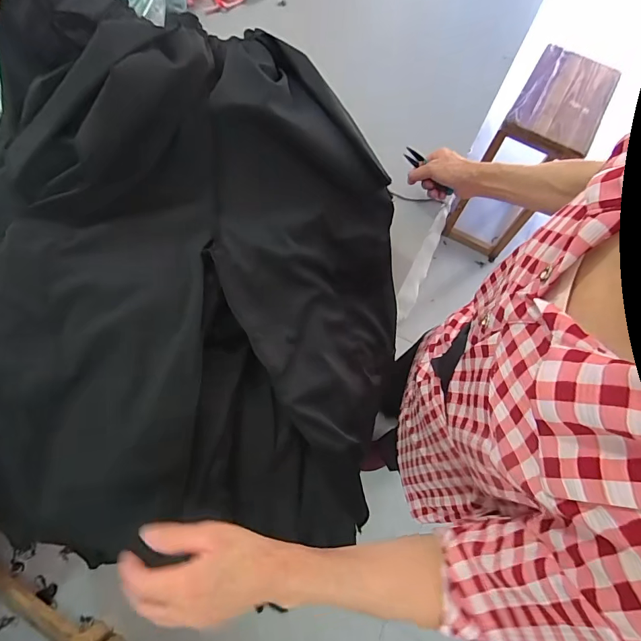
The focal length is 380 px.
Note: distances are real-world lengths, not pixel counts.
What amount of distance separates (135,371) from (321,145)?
31.7 centimetres

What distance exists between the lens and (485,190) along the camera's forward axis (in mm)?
539

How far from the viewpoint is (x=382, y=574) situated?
0.317 meters

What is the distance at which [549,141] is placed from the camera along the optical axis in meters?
1.041

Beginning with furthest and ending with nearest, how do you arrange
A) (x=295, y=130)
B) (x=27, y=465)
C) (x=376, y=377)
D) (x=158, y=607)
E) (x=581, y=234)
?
(x=376, y=377), (x=295, y=130), (x=27, y=465), (x=158, y=607), (x=581, y=234)

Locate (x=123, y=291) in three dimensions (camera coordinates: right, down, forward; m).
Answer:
(-0.195, -0.029, 0.380)

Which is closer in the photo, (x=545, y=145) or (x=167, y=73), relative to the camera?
(x=167, y=73)

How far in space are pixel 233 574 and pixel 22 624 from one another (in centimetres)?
120.1

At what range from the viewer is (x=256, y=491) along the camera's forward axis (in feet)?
1.354

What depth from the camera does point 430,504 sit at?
49.7cm

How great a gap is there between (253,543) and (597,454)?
258 mm

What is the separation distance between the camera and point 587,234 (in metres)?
0.224

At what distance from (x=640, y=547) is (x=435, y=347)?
306 mm

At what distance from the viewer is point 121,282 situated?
0.380 m

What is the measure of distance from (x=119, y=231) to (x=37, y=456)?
0.227 meters

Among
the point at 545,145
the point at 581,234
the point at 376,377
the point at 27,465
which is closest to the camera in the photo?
the point at 581,234

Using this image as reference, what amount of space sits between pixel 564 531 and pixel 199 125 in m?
0.448

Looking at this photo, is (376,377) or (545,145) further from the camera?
(545,145)

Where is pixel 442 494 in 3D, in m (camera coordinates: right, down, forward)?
(0.147, 0.209, 0.461)

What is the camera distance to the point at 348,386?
1.618ft

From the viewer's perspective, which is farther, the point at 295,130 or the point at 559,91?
the point at 559,91

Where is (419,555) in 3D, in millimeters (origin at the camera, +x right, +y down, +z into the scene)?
(85, 201, 329)

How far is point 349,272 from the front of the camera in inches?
19.89
